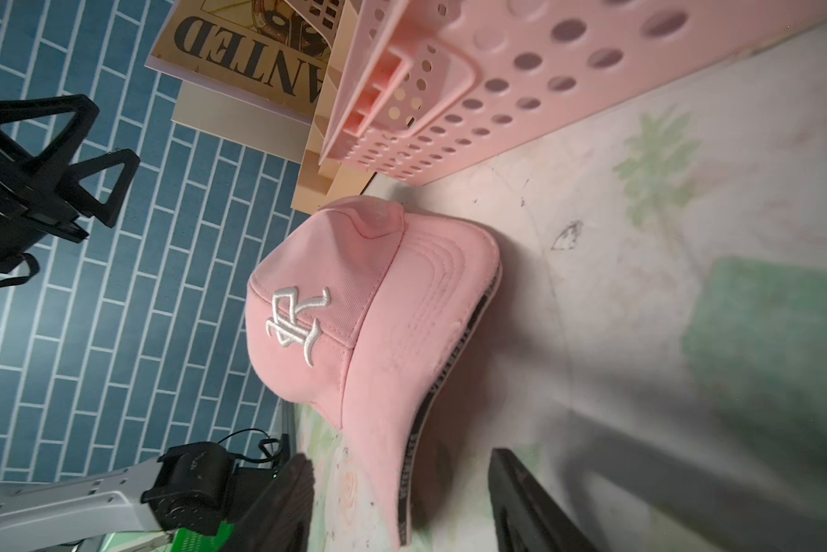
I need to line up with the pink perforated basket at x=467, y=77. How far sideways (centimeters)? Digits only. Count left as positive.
-2.4
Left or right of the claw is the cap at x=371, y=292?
left
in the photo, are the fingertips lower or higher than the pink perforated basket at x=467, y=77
lower
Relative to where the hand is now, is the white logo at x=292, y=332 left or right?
left
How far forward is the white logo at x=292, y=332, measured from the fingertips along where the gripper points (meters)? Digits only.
0.091
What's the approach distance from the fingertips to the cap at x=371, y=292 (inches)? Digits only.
3.8
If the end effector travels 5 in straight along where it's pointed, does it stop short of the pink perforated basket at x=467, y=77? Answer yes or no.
no
